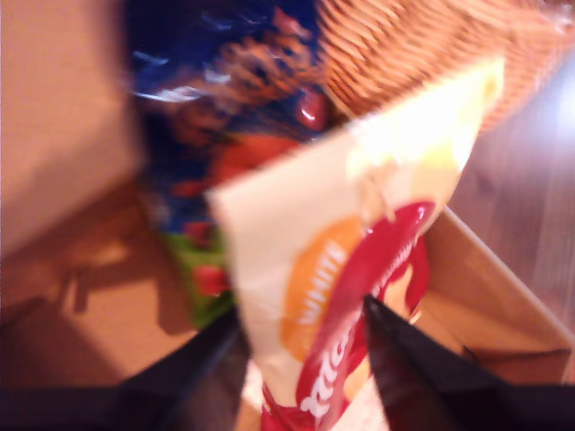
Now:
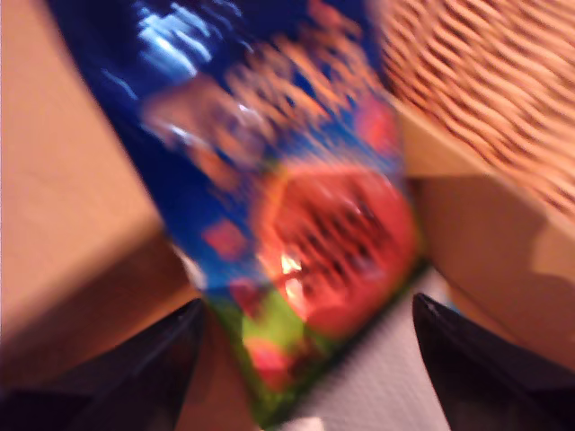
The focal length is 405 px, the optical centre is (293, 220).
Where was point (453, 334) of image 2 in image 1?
on the gripper
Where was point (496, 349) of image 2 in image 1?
on the gripper
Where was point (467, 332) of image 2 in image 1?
on the gripper
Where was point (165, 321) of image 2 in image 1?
on the gripper
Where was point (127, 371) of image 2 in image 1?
on the gripper
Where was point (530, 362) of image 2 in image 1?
on the gripper
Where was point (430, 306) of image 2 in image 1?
on the gripper
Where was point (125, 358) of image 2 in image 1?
on the gripper
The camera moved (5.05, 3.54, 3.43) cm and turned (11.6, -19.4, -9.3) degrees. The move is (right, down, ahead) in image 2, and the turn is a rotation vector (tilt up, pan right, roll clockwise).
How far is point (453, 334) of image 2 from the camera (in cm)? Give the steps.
Match in image 1: it moves with the camera, so can't triangulate
Estimated depth: about 10.3 cm
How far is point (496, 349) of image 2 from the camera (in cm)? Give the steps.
Match in image 1: it moves with the camera, so can't triangulate
Estimated depth: about 9.2 cm
